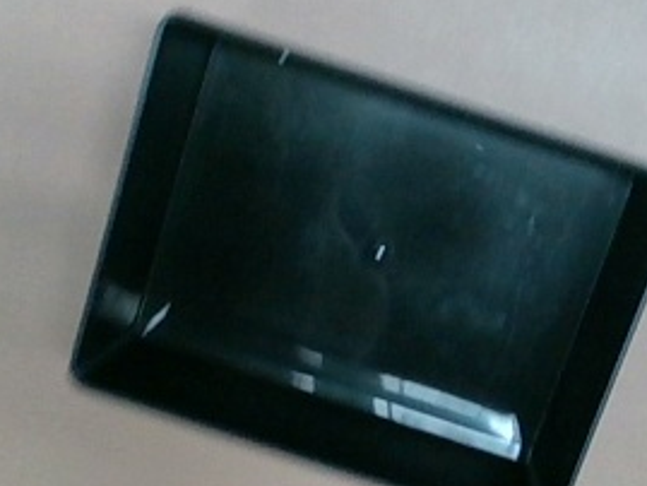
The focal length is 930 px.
Determine whether the box at (374, 268) is positioned at a distance of less than 100 centimetres from the camera. True or false?
true
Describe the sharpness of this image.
The image is soft and slightly blurry, with little fine detail.
which is nearer, the spot at pixel (82, 417) or the spot at pixel (133, 159)
the spot at pixel (133, 159)
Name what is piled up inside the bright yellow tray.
The tray is black, not yellow, and it looks empty.
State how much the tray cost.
The photo can't show its price.
